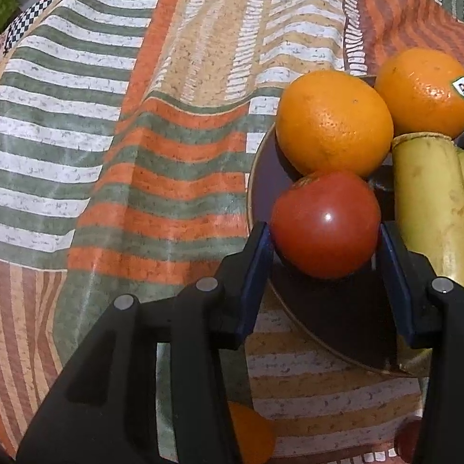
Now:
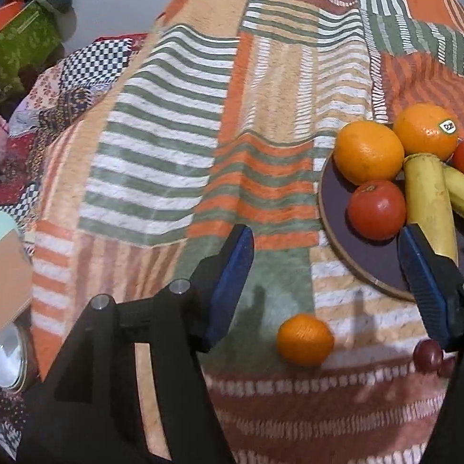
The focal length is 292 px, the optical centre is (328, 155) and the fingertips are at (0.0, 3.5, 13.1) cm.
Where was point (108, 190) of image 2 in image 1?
out of view
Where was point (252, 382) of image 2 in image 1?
out of view
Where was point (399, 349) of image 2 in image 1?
[375, 434]
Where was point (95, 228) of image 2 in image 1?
out of view
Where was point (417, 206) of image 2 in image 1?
[416, 231]
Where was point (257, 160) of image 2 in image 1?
[163, 138]
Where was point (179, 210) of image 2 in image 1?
[67, 218]
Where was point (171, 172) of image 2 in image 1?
[59, 162]
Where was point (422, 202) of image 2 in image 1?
[425, 224]
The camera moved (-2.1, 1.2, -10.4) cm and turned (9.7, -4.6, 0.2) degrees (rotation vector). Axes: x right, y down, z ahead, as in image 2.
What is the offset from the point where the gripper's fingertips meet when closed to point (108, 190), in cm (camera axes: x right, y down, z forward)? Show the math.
Match in image 1: out of view, so can't triangulate
Estimated depth ≈ 20.7 cm
Right of the camera ≈ -19.9 cm
Down from the camera ≈ 3.2 cm
Offset = (right, down, depth) - fingertips = (-19.9, 3.2, 20.7) - (0.0, 3.5, 13.1) = (-19.9, -0.3, 7.6) cm
Between the fingers? no
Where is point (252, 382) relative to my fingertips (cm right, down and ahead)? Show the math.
Match in image 1: out of view, so can't triangulate
Estimated depth ≈ 14.2 cm
Right of the camera ≈ -4.9 cm
Down from the camera ≈ 14.8 cm
Offset = (right, down, depth) - fingertips = (-4.9, 14.8, 14.2) - (0.0, 3.5, 13.1) = (-4.9, 11.3, 1.1) cm
Between the fingers? no
